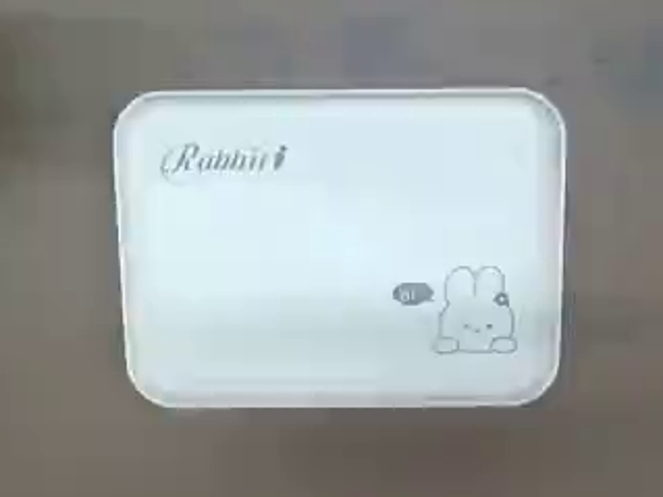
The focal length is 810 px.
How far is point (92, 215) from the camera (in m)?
0.56
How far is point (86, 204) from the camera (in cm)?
56.0
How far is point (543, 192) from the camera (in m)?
0.56
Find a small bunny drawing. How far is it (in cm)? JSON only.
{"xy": [474, 317], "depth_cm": 57.4}
